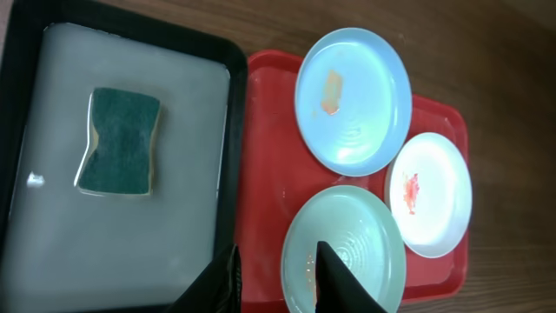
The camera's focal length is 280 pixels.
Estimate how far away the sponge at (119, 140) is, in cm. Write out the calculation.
True span ≈ 8.9 cm
Edge pixels: (111, 193), (128, 91)
Span in the image = sqrt((128 - 111)^2 + (193 - 91)^2) = 103 px
Distance = focal length * true span / span in the image = 280 * 8.9 / 103 = 24.2 cm
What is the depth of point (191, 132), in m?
0.293
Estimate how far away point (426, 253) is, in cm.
40.8
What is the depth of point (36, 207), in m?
0.235
